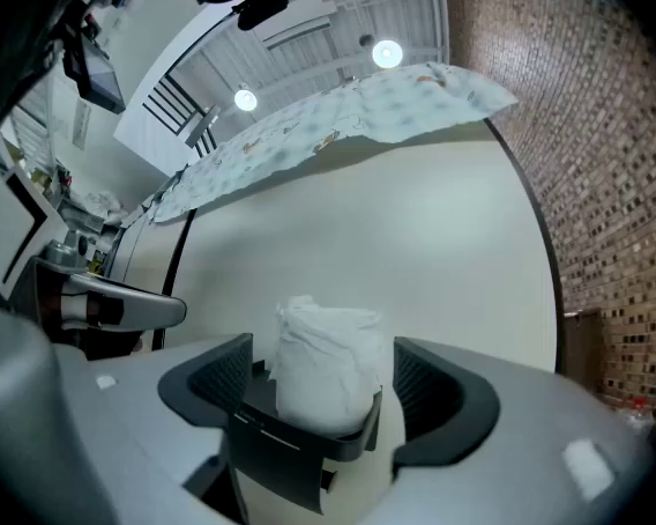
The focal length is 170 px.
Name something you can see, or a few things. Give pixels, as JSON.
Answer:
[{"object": "holder", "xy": [295, 446]}, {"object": "roll", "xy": [326, 361]}]

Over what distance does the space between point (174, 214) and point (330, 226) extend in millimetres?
714

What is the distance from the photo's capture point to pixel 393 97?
0.975 feet

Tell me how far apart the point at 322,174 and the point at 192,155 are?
122.00 inches

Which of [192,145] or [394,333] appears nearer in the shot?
[394,333]

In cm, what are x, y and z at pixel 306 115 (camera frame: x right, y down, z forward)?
(-6.0, -43.2, 40.8)

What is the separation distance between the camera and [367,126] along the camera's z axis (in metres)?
0.264

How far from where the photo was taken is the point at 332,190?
0.951ft

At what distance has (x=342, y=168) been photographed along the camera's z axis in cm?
29.6

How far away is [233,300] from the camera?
0.308 m

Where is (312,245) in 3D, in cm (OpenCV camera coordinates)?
(-2.4, -2.6, 27.0)

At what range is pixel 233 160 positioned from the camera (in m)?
0.496

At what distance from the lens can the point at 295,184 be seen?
1.105 ft

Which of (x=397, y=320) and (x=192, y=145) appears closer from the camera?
(x=397, y=320)

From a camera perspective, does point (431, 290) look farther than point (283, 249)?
No

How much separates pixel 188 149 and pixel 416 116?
3.211 metres

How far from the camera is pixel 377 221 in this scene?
237 mm

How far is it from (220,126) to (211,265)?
437.1cm
